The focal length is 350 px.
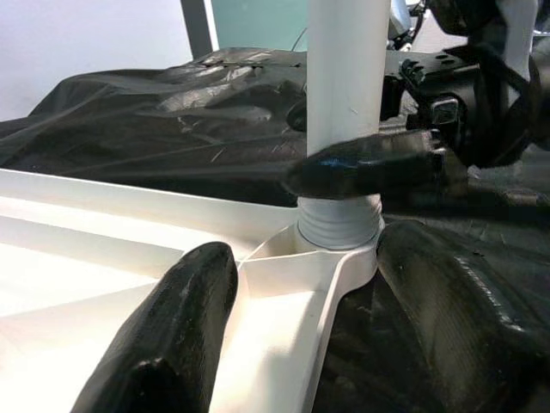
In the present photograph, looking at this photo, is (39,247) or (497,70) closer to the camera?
(497,70)

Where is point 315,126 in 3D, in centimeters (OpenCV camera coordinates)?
(1.7, -3.9, 16.7)

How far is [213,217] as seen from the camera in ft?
0.752

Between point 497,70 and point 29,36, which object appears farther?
point 29,36

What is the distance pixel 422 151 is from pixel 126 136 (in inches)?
11.89

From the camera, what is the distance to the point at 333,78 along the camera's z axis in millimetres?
150

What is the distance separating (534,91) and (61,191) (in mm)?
295

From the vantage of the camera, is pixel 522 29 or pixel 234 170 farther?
pixel 234 170

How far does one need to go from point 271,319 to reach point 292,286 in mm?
21

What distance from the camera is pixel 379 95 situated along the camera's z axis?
15.8 cm

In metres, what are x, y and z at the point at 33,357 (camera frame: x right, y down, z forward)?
(-0.120, 0.072, 0.171)

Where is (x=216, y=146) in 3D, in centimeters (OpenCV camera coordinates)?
(-5.9, -5.9, 33.3)

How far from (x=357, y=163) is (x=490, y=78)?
73 millimetres

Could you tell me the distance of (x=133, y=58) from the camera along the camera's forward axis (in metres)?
0.600

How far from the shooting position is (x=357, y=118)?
0.157 meters

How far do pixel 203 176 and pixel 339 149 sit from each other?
0.521 ft

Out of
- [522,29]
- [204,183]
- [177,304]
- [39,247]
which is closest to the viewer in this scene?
[177,304]

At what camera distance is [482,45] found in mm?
157

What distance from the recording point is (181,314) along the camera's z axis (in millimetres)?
64

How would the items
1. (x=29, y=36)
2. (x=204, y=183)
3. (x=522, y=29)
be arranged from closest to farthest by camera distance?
(x=522, y=29) → (x=204, y=183) → (x=29, y=36)

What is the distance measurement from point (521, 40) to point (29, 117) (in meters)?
0.515

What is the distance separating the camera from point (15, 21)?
1.473ft

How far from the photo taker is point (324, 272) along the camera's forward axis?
18.7cm
